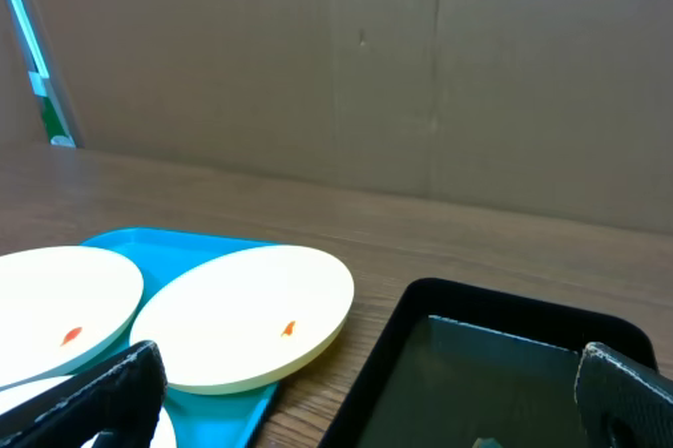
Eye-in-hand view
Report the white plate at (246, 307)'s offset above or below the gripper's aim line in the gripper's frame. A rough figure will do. 0.17 meters down
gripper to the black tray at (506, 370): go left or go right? right
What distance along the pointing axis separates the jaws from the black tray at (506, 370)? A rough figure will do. 0.18 meters
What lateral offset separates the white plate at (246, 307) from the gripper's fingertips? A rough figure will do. 0.11 meters left
